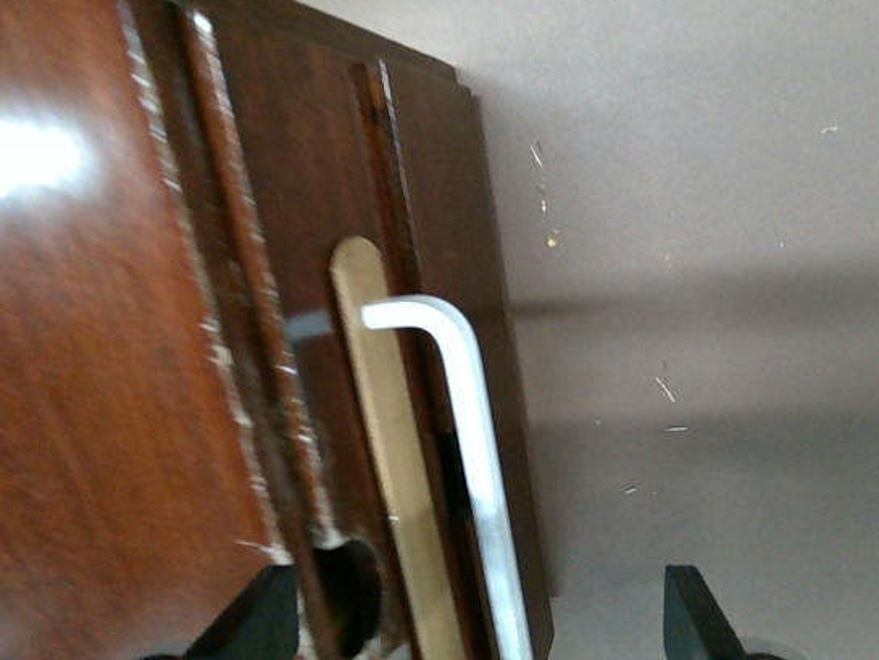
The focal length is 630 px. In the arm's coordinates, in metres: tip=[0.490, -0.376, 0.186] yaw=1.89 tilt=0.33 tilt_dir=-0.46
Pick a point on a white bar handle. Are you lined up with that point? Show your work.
White bar handle: pixel (476, 483)
Spot straight below the gripper: (584, 347)
Gap right in the image ≈ -0.013 m
Gap up in the image ≈ 0.004 m
Image right, in the arm's axes = (cos(yaw), sin(yaw)) = (cos(1.89), sin(1.89)) = (-0.314, 0.949)
Image up, in the arm's axes = (-sin(yaw), cos(yaw)) = (-0.949, -0.314)
Move = gap right × image right + gap up × image up = -0.013 × (-0.314, 0.949) + 0.004 × (-0.949, -0.314) = (0.000, -0.014) m
Target = tip + move = (0.490, -0.376) + (0.000, -0.014) = (0.490, -0.390) m
Distance to move = √(0.000² + (-0.014)²) = 0.014 m
Lined up (within 0.02 m)? 0.014 < 0.02, so yes
